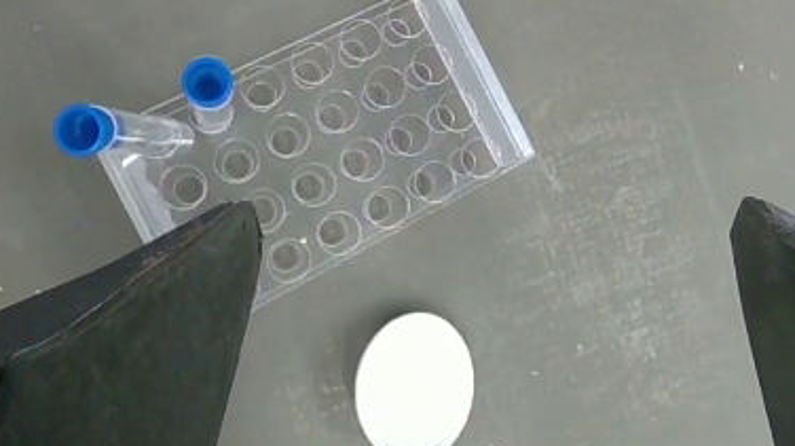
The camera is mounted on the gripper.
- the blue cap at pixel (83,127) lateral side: left
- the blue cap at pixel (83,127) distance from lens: 21.8 centimeters
